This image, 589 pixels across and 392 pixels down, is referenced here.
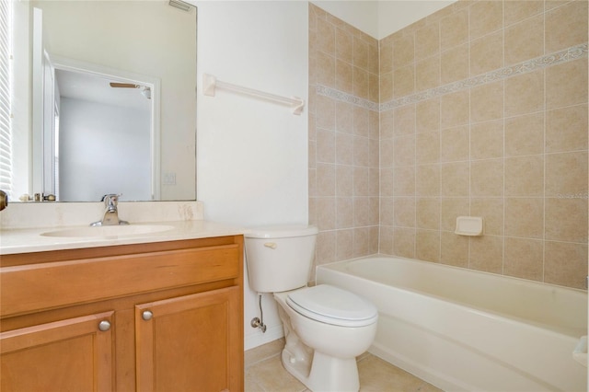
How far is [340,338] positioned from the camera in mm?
1260

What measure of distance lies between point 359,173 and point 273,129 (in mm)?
851

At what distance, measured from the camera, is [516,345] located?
1183mm

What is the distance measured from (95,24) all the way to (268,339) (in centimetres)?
189

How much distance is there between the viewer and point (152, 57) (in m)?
1.48

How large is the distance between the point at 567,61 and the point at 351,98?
1258 mm

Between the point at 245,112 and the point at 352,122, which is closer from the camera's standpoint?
the point at 245,112

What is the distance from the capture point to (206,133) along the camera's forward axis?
5.21ft

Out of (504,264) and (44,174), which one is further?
(504,264)

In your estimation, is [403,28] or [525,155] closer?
[525,155]

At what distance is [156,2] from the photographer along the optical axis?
58.5 inches

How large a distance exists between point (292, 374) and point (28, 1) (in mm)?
2135

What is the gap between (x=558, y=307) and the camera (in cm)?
155

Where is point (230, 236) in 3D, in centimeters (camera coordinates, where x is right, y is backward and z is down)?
(-25, -113, 16)

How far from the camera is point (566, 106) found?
158 cm

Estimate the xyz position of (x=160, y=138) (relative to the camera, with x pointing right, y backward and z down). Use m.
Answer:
(-0.68, -1.48, -0.29)

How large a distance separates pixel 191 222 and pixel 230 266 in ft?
1.47

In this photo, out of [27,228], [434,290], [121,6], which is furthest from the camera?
[434,290]

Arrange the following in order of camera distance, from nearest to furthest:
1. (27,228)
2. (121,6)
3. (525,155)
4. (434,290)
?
(27,228), (121,6), (525,155), (434,290)

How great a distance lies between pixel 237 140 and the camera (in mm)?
1703

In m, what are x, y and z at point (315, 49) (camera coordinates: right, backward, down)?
(0.15, -2.07, -1.05)

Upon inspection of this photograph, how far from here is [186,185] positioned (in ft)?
4.99

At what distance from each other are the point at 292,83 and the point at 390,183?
1160mm
